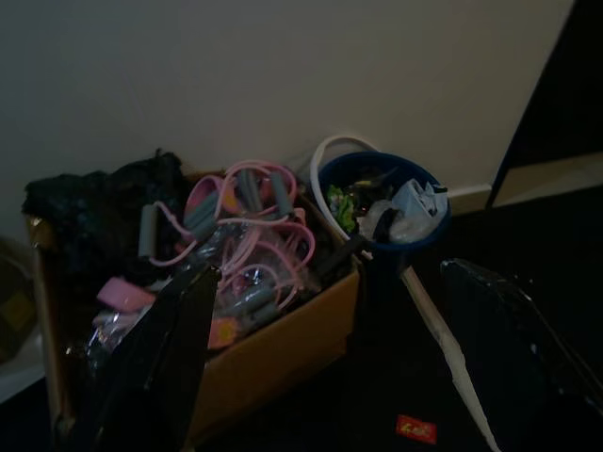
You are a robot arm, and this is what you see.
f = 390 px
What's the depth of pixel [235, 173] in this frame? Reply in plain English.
From where the picture was taken, pixel [235, 173] is about 0.771 m away.
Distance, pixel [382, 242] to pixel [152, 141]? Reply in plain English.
In the real scene, pixel [382, 242] and pixel [152, 141] are separated by 0.523 m, point to point.
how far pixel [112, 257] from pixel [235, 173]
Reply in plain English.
Measured in 3D, the distance from pixel [112, 257] to pixel [235, 173] is 0.270 m.
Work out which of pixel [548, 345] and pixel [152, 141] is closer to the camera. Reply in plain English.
Weighing pixel [548, 345] against pixel [152, 141] for camera distance, the nearer is pixel [548, 345].
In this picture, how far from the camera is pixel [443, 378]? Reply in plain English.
The depth of pixel [443, 378] is 0.867 m.
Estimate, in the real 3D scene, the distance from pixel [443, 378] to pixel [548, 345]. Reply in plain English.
Straight-line distance, pixel [443, 378] to pixel [548, 345]: 0.894 m.
